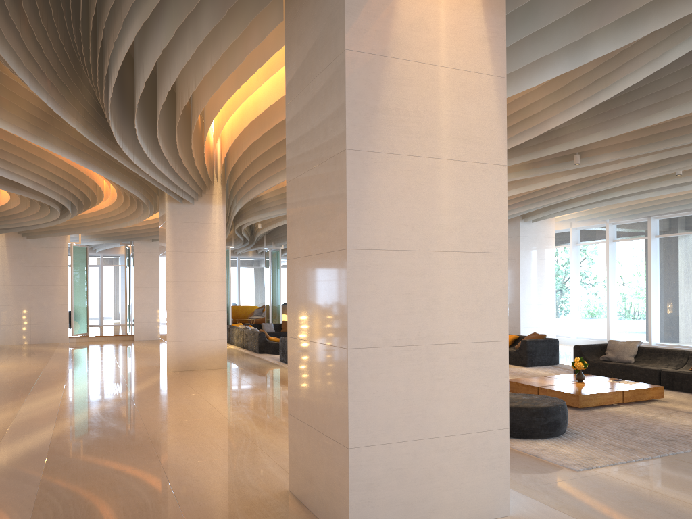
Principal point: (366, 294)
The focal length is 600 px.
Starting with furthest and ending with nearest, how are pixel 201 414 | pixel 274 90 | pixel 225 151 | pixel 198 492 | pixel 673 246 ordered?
pixel 673 246 → pixel 225 151 → pixel 201 414 → pixel 274 90 → pixel 198 492

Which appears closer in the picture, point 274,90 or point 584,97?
point 584,97

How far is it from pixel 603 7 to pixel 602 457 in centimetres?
394

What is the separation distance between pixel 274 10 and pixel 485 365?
11.2 feet

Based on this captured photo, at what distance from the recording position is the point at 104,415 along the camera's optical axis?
796 cm

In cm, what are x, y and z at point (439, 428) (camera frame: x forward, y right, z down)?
(403, 49, 90)

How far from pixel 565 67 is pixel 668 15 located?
1.02 m

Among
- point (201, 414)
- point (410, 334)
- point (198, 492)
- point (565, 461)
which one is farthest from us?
point (201, 414)

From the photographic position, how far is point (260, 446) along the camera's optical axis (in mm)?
6295

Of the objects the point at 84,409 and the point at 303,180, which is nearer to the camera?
the point at 303,180

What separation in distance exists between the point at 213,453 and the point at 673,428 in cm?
513

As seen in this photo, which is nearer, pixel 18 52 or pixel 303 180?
pixel 303 180

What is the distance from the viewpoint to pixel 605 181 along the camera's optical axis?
10834mm

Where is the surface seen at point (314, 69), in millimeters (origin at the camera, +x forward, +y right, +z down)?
(4252, -370, -1590)

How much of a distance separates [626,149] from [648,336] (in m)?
8.79

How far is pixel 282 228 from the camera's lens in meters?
21.7

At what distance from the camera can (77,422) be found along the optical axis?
24.7 feet

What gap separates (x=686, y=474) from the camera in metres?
5.20

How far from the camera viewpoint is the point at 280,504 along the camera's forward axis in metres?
4.55

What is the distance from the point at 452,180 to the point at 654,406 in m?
5.81

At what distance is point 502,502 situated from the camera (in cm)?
425

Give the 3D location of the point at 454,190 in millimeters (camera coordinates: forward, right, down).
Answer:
(4087, 598, -708)

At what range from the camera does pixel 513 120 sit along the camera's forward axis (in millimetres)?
7377
